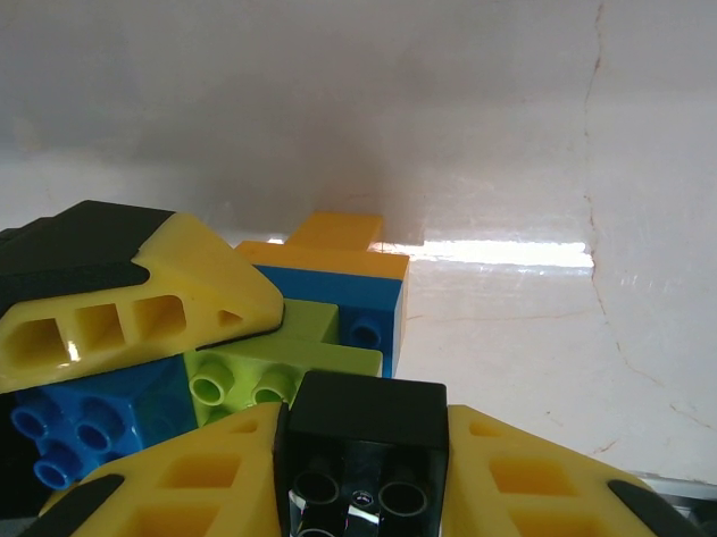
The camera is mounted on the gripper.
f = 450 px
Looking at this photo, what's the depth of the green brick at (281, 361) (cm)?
10.2
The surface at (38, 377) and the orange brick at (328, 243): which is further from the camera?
orange brick at (328, 243)
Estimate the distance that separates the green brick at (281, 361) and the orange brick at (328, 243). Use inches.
2.9
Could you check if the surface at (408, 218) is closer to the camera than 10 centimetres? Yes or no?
No
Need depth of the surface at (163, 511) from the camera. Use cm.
5.8
